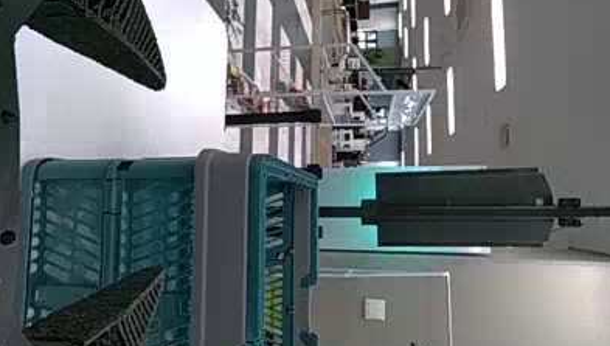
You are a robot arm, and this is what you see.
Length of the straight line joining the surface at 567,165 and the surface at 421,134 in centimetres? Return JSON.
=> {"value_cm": 368}
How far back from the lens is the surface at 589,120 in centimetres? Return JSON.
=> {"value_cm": 264}
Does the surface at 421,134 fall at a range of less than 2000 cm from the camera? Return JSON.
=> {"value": true}
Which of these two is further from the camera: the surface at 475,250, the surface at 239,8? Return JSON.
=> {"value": "surface at 239,8"}
